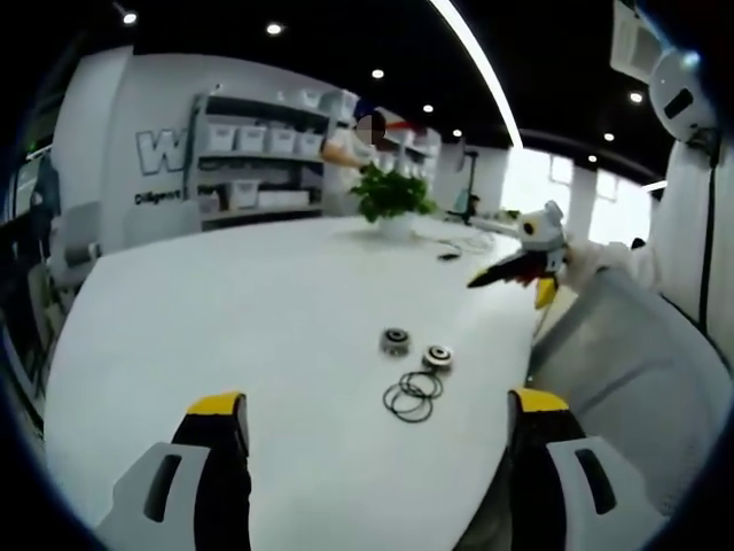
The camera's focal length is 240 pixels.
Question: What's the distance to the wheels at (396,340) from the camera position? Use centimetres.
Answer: 32.0 cm

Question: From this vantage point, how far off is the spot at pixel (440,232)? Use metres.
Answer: 1.364 m

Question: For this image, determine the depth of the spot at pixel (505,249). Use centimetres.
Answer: 117.7 cm

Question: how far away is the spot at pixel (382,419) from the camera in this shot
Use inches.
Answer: 8.5 in

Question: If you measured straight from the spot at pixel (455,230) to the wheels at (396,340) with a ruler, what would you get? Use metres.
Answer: 1.414 m

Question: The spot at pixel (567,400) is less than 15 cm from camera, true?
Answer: no

